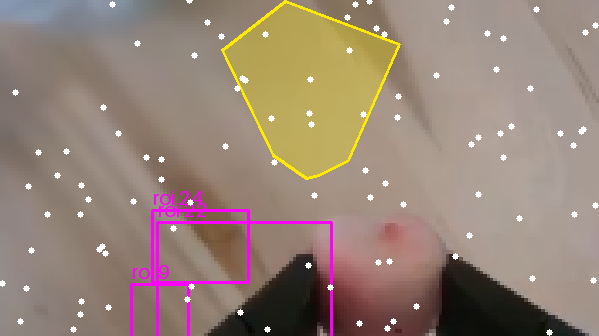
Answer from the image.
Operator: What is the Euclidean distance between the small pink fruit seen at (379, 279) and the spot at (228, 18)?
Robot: About 143 mm apart.
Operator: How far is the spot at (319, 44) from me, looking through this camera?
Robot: 203 mm or so.
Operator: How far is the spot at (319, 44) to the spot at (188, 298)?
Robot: roughly 122 mm
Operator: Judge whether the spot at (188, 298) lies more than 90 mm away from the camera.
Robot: yep
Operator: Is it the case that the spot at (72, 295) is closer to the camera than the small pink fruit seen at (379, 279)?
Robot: nope
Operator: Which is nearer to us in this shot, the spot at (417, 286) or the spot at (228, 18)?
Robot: That would be the spot at (417, 286).
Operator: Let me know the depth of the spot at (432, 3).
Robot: The spot at (432, 3) sits about 211 mm away.
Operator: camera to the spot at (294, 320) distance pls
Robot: Somewhere near 71 mm.
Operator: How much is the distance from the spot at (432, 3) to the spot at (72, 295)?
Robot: approx 198 mm
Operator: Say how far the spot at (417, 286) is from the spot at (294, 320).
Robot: Close to 32 mm.
